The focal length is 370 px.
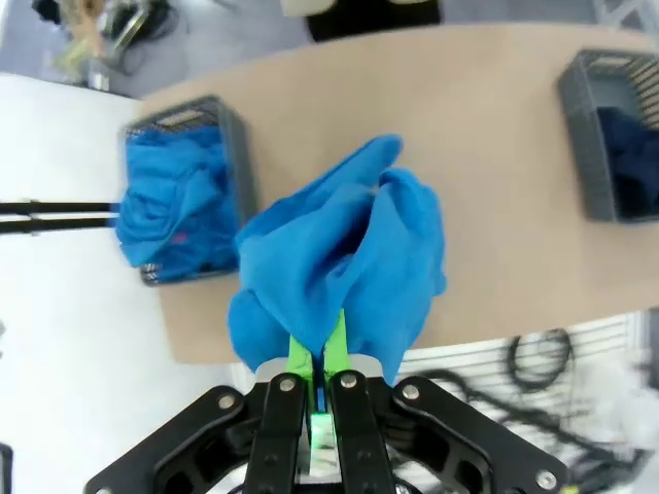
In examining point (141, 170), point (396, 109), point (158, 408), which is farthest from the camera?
point (158, 408)

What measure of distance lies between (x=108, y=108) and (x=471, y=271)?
158.6cm

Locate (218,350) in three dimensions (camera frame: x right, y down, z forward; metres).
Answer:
(-0.229, 0.193, 0.731)

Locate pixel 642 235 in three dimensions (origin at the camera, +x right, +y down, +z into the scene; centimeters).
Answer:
(61.2, -4.2, 55.0)

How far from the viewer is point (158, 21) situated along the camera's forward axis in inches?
61.99

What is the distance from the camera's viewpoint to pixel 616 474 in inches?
27.07

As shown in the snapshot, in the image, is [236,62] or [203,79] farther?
[236,62]

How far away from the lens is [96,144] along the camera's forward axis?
3.853ft

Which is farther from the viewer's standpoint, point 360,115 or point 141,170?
point 360,115

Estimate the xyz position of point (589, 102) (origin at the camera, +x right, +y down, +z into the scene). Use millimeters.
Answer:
(407, -242, 451)

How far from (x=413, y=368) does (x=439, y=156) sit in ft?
1.52

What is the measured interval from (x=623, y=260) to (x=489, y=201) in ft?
1.01

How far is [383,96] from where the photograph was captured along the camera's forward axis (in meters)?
0.62

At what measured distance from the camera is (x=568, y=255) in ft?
1.93

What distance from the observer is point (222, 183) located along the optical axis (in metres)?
0.58

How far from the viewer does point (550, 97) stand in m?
0.57

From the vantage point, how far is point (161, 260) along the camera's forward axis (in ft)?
2.03

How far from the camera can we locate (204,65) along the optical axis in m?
1.57

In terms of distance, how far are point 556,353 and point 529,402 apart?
0.440ft

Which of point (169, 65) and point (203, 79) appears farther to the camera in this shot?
point (169, 65)

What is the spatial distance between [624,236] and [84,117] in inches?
68.21

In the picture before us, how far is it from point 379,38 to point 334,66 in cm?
10.3

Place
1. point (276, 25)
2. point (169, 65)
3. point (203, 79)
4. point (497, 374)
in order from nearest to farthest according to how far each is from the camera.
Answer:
1. point (203, 79)
2. point (497, 374)
3. point (276, 25)
4. point (169, 65)
